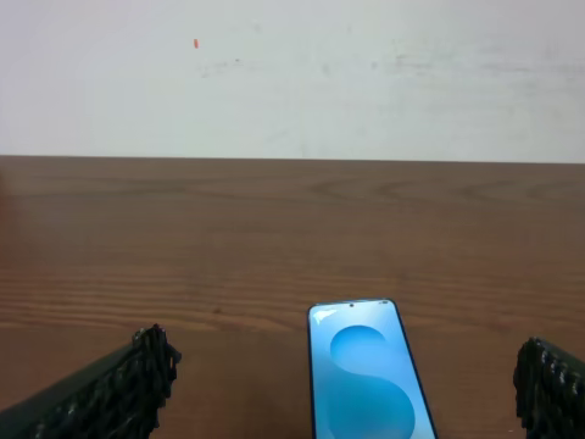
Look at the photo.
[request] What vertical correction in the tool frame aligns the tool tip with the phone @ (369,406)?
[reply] 14.9 cm down
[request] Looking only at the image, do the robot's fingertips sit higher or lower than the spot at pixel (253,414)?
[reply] higher
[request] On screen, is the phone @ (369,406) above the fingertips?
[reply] no
